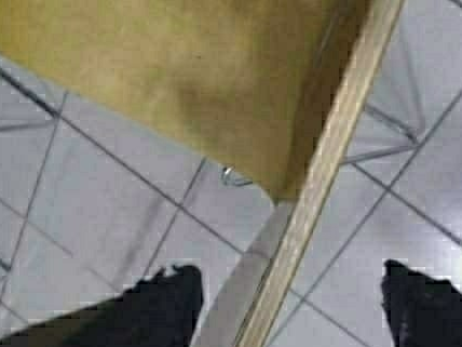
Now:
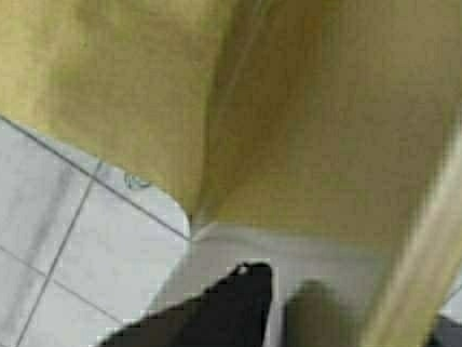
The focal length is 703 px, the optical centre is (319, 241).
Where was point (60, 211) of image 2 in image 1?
[151, 235]
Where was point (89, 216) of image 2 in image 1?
[175, 240]
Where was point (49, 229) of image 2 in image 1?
[139, 253]
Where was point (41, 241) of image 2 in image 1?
[132, 264]
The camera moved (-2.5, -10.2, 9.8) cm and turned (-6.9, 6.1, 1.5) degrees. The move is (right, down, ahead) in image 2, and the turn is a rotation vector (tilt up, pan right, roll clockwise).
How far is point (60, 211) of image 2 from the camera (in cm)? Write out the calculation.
Match in image 1: (151, 235)
Lens distortion: small
With the camera's turn undone = (151, 235) rotated by (6.9, -6.1, -1.5) degrees = (66, 154)
Shift in y = 154 − 211 = -57 px
Pixels from centre = 154 − 241 = -87 px
Depth = (focal length × move down − pixels from centre × move ahead) ÷ shift = (703 × (-10.2) − (-87) × 9.8) ÷ (-57) = (-7170.6 − (-852.6)) ÷ (-57) = -6318 ÷ (-57) = 110.8 cm
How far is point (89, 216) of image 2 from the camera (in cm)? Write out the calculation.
Match in image 1: (175, 240)
Lens distortion: small
With the camera's turn undone = (175, 240) rotated by (6.9, -6.1, -1.5) degrees = (92, 159)
Shift in y = 159 − 216 = -57 px
Pixels from centre = 159 − 241 = -82 px
Depth = (focal length × move down − pixels from centre × move ahead) ÷ shift = (703 × (-10.2) − (-82) × 9.8) ÷ (-57) = (-7170.6 − (-803.6)) ÷ (-57) = -6367 ÷ (-57) = 111.7 cm
